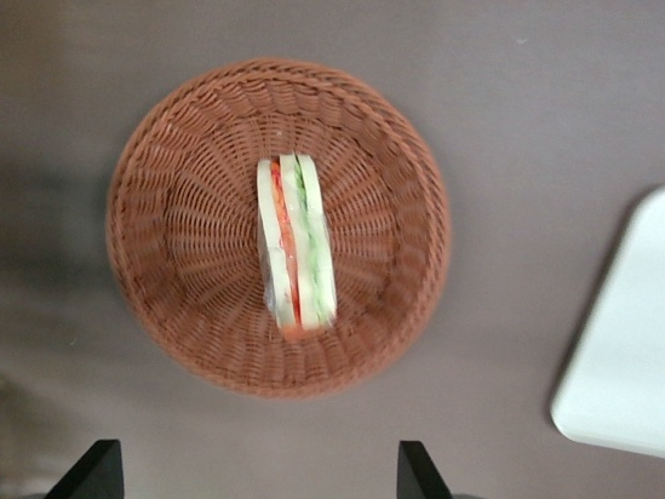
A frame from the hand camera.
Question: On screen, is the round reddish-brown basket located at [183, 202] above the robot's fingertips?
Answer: yes

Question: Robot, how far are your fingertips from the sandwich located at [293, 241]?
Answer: 21.7 cm

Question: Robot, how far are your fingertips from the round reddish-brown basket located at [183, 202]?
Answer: 32.1 cm

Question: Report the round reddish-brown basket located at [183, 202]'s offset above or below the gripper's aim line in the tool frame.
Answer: up: 9.3 cm

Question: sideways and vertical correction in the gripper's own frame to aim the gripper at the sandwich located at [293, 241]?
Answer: right: 0.9 cm and up: 6.1 cm

